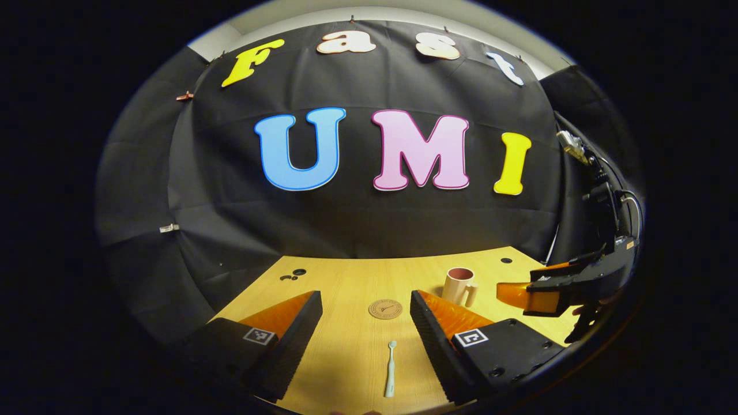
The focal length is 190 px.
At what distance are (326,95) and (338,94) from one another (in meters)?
0.04

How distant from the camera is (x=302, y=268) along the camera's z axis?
658mm

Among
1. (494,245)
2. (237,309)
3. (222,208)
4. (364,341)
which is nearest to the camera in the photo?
(364,341)

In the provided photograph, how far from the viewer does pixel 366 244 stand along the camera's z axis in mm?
723

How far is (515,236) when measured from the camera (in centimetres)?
70.0

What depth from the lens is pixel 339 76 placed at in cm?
50.0

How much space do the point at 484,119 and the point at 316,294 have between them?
812mm

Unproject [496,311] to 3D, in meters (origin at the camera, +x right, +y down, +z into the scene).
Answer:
(0.321, 0.284, 0.313)

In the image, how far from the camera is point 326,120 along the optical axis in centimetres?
53.8

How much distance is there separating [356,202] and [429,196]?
0.27m

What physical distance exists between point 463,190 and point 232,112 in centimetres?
99.4

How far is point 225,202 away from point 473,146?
1.02 m

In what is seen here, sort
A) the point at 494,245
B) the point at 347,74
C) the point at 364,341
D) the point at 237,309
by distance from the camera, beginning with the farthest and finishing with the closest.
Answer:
the point at 494,245, the point at 347,74, the point at 237,309, the point at 364,341

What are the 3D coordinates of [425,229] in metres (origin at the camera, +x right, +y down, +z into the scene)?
(0.223, 0.081, 0.696)

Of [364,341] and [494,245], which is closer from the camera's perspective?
[364,341]

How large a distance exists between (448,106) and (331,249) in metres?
0.79

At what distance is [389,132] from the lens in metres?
0.56

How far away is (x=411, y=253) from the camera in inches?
29.12

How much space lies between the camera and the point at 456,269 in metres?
0.46

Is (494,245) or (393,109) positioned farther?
(494,245)

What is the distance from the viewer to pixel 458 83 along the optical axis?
49.4 cm

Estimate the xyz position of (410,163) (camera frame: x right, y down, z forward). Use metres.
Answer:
(0.142, -0.184, 0.598)

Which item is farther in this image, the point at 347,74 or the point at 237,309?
the point at 347,74
